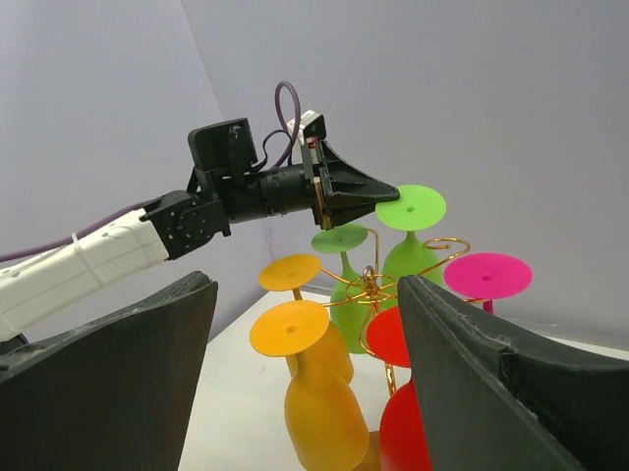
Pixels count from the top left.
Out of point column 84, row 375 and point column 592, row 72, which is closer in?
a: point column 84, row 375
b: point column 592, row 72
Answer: a
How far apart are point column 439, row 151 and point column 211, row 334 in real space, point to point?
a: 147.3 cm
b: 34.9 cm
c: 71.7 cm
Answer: c
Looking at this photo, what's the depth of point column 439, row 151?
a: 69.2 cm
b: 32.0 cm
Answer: a
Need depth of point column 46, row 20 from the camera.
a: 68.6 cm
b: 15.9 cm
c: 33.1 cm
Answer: a
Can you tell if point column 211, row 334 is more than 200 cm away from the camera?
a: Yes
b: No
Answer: b
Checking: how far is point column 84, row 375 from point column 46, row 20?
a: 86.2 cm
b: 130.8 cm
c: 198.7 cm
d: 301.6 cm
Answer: a
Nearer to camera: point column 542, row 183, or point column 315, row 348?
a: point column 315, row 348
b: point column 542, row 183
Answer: a
